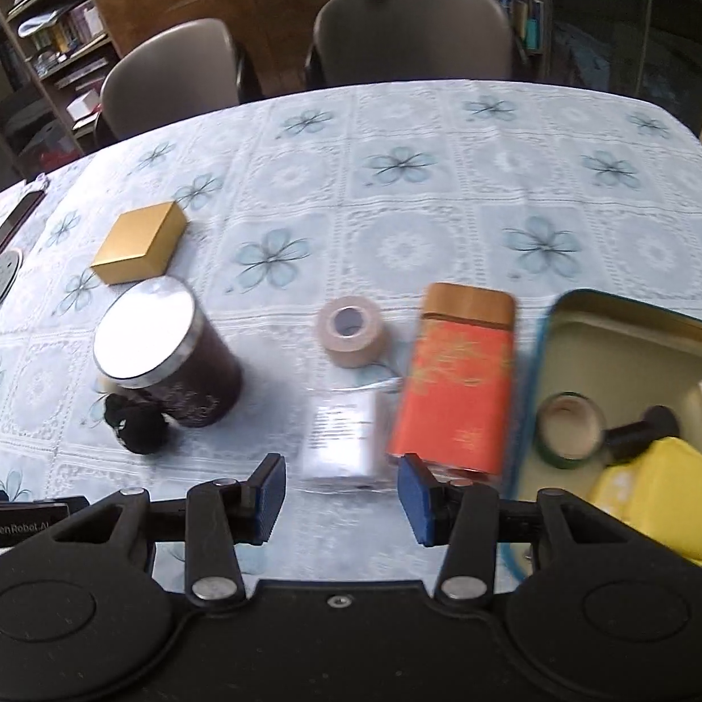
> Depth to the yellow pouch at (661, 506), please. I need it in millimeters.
160 millimeters
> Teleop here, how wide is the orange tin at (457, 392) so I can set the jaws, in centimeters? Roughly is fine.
6 centimeters
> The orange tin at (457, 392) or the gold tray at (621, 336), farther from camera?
the gold tray
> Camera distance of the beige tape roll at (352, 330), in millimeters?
304 millimeters
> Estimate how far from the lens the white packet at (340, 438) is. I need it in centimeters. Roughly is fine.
26 centimeters
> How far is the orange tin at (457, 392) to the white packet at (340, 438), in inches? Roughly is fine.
3 inches
